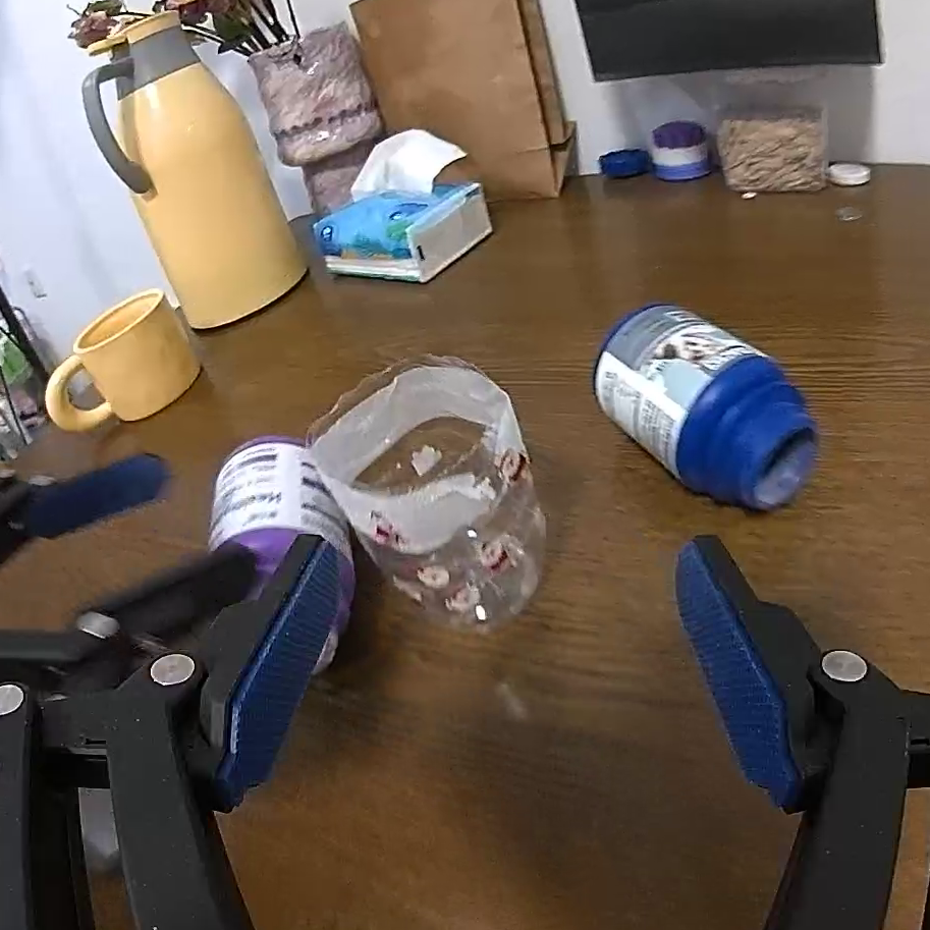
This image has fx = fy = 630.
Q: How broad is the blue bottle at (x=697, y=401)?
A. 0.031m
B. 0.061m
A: B
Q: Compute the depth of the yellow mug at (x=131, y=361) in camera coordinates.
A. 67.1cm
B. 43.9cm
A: B
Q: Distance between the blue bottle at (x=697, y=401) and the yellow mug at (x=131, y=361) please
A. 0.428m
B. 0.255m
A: A
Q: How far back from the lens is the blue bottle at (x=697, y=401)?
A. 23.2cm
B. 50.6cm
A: A
